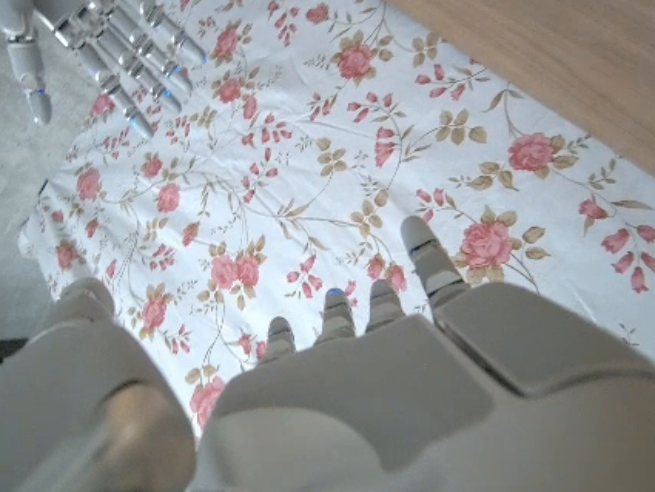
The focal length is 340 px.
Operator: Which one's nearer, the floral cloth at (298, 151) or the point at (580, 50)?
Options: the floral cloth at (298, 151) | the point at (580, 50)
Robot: the point at (580, 50)
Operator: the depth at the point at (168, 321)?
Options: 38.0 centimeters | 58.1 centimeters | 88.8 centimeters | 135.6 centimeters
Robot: 58.1 centimeters
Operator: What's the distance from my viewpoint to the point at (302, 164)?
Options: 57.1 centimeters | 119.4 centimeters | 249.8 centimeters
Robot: 57.1 centimeters
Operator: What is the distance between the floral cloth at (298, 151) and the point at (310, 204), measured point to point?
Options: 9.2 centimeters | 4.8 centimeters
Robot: 9.2 centimeters
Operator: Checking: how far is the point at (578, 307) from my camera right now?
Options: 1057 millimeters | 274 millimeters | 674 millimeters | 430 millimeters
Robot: 430 millimeters
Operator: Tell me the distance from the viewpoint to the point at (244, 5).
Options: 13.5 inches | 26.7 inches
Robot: 26.7 inches
